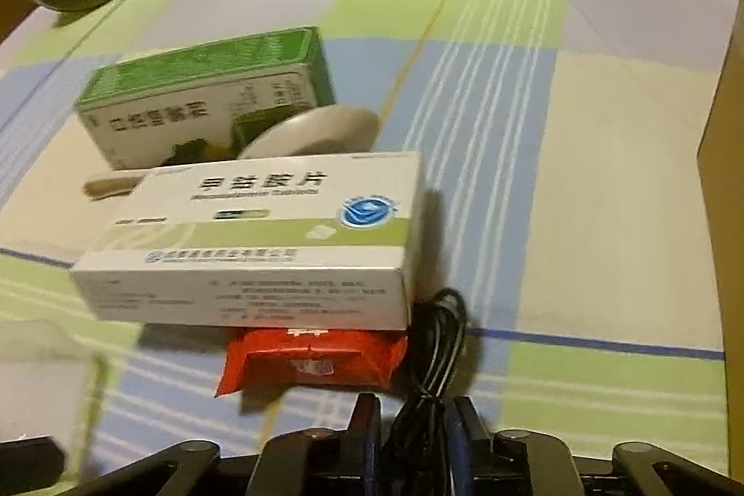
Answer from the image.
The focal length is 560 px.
At its longest, the red packet seen at (263, 358) measures roughly 6 cm.
The red packet seen at (263, 358) sits 17 cm from the camera.
